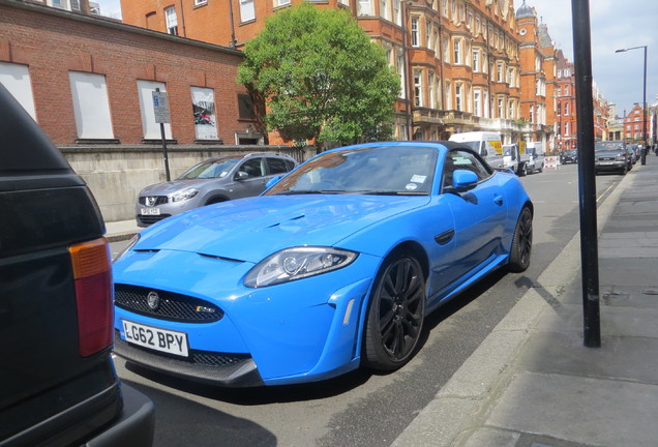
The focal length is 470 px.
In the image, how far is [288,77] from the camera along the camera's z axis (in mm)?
18766

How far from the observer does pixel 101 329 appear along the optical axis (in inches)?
55.0

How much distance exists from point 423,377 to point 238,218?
5.00 feet

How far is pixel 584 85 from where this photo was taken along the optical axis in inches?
109

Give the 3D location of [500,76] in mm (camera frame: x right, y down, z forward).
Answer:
(18642, -16051, 51500)

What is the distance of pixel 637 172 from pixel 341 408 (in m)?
24.5

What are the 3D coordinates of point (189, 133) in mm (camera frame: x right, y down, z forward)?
(-5456, -3509, 18547)

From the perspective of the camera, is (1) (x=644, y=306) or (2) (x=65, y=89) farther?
(2) (x=65, y=89)

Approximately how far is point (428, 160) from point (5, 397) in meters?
3.31

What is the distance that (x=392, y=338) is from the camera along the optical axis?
113 inches

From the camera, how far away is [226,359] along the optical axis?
2.37 metres

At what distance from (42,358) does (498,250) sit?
162 inches

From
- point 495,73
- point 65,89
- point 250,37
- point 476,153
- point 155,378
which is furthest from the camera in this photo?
point 495,73

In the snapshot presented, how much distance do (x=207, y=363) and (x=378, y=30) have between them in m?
27.9

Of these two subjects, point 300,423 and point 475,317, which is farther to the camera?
point 475,317

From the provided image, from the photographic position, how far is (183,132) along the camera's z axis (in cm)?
1831

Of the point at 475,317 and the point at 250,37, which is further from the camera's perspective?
the point at 250,37

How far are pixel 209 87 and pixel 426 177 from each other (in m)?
17.5

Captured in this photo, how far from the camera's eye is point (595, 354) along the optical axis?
113 inches

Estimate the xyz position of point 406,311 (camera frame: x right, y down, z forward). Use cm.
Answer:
(48, 55, 295)

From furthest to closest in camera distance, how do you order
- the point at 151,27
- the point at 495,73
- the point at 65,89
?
1. the point at 495,73
2. the point at 151,27
3. the point at 65,89

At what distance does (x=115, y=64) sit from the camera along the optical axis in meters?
15.9

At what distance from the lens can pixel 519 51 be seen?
64312 mm
